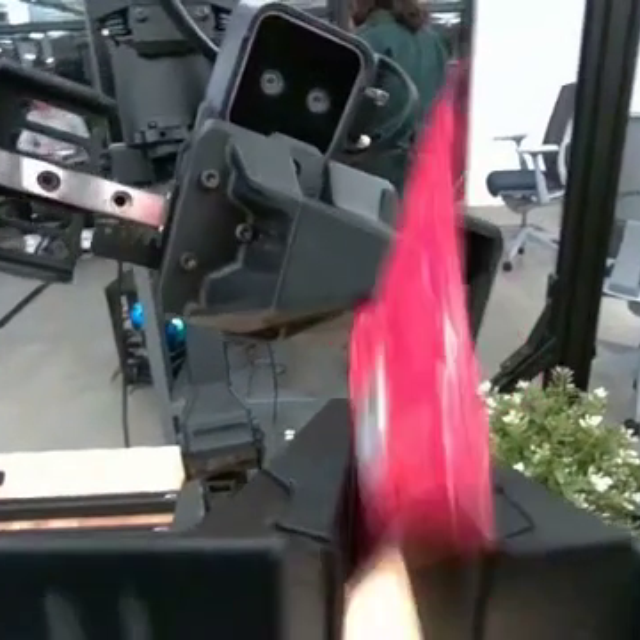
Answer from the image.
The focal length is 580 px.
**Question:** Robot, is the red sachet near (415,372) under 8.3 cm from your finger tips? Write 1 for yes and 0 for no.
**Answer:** 1

